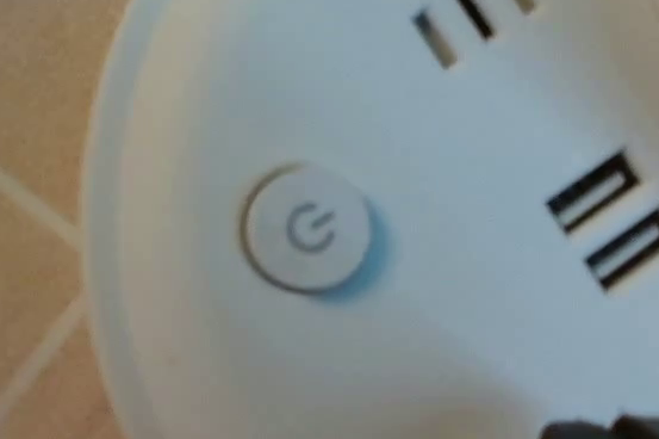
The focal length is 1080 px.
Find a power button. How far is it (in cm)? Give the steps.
Position in the image: (308, 228)
Edge pixels: (248, 205), (365, 256)
Size in the image = √((365 - 248)² + (256 - 205)²) = 128 px
Actual size ≈ 1.5 cm
Depth = focal length × actual size / size in the image = 1080 × 1.5 / 128 = 12.7 cm
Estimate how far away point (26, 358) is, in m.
0.156
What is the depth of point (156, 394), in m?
0.129
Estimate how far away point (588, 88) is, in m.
0.134
